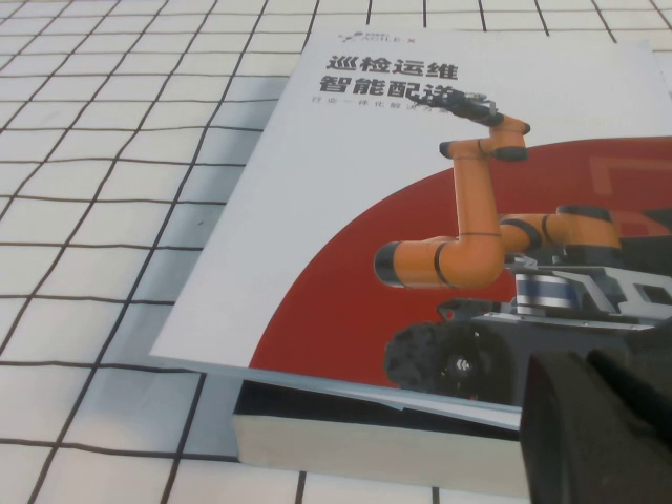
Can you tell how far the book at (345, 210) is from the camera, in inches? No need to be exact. 11 in
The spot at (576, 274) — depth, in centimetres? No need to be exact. 23 cm
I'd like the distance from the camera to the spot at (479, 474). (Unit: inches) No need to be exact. 9 in
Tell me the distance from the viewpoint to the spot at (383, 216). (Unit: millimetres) 266 mm
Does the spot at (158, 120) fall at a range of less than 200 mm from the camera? No
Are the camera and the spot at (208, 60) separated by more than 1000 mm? No
